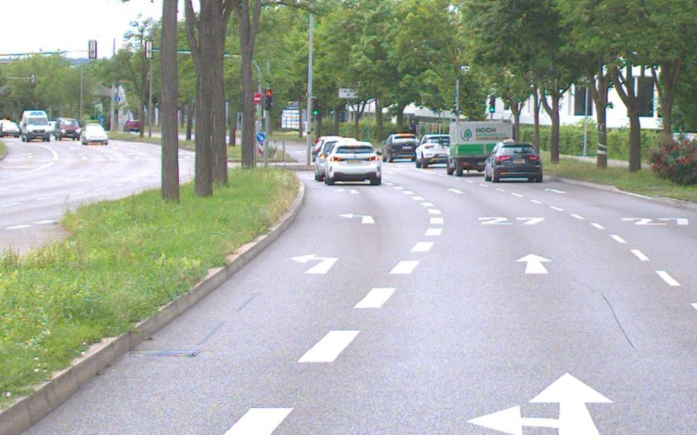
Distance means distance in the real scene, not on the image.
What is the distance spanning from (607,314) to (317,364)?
5910 millimetres

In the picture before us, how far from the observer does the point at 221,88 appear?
5411cm

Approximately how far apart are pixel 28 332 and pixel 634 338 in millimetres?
5492

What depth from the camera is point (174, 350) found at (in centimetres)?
1902

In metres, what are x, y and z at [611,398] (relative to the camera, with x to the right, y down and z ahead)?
(1.62, 1.11, 15.45)

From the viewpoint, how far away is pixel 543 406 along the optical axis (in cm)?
1498

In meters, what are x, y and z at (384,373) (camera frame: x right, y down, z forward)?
(0.25, 1.06, 17.13)

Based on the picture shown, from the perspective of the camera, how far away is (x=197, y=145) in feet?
149

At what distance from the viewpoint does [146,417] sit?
14.5 m

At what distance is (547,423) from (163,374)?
12.6ft

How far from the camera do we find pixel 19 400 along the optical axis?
1369 cm

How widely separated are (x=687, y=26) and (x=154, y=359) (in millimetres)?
57652

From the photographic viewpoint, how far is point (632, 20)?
247 ft

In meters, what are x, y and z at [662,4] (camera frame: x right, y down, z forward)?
(9.37, -6.31, 74.36)

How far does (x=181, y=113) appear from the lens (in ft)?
148

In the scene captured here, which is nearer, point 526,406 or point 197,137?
point 526,406

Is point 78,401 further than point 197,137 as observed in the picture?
No

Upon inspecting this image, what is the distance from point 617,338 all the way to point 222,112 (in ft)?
113

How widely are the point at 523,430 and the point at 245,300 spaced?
11358 millimetres

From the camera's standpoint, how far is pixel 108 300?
1878cm
